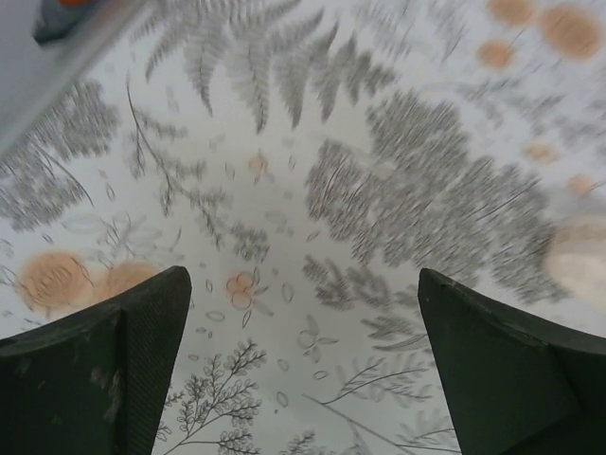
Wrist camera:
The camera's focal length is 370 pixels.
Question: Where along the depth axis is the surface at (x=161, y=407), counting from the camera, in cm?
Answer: Roughly 12.1 cm.

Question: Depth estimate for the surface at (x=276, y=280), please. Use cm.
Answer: Close to 18.7 cm.

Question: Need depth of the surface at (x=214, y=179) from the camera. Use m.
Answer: Close to 0.199 m.

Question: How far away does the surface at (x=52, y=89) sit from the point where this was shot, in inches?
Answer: Close to 8.4 in.

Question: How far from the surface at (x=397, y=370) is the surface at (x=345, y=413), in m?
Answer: It comes to 0.032 m.

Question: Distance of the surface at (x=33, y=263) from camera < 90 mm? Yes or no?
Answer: No

